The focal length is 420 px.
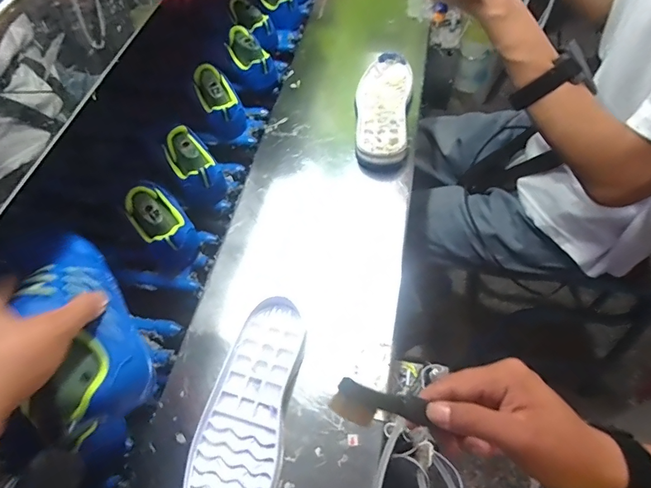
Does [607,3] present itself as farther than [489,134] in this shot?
No

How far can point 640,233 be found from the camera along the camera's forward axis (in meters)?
0.580

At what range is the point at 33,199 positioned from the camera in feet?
2.145

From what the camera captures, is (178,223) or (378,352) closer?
(378,352)

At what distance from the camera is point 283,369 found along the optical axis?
1.471 feet

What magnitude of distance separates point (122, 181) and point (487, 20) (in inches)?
25.31

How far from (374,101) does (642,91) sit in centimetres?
34.5

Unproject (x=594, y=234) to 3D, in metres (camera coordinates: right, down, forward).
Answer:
(0.377, -0.014, 0.586)

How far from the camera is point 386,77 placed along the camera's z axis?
0.697 m

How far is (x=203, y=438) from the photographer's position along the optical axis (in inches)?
16.61

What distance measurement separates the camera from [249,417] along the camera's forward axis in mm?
427

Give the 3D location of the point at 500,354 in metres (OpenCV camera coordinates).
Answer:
(0.432, 0.272, 1.030)

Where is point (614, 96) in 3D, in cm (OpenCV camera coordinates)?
(35.5, -18.1, 51.3)

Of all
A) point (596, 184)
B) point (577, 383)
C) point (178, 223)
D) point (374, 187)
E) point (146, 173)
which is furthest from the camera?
point (577, 383)

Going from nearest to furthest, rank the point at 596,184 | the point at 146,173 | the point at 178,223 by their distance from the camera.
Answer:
the point at 596,184, the point at 178,223, the point at 146,173

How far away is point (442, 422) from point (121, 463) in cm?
36.3

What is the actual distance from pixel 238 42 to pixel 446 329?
80.1 cm

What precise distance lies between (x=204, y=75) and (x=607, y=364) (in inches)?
44.03

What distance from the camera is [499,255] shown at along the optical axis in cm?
69.6

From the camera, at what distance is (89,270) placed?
0.370 meters

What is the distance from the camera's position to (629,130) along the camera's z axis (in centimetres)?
41.7

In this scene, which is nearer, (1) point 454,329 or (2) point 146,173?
(2) point 146,173

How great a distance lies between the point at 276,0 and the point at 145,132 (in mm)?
370
